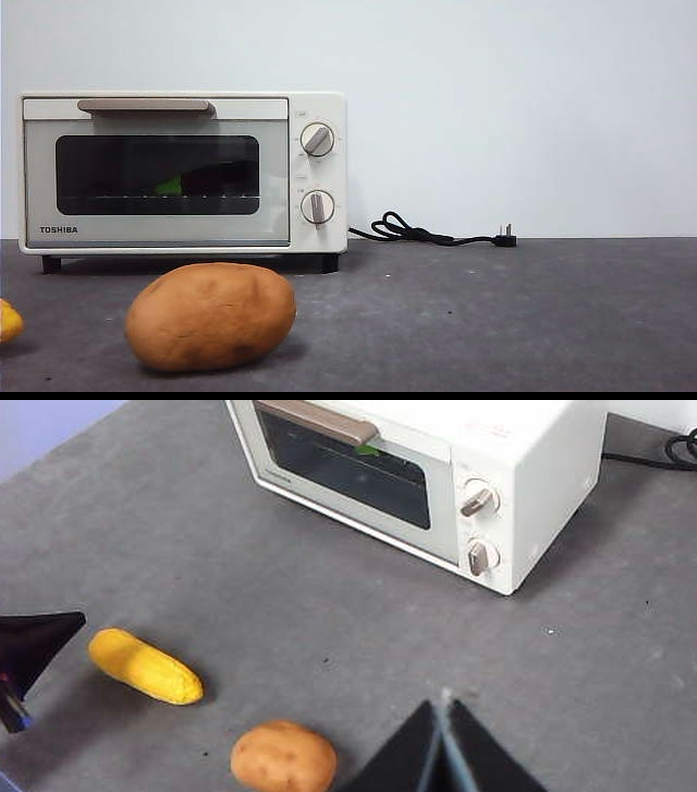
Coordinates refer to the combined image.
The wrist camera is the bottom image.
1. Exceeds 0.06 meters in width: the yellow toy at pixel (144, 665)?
Nope.
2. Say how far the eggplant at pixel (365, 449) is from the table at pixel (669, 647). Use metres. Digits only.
0.359
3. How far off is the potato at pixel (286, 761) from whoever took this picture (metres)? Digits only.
0.547
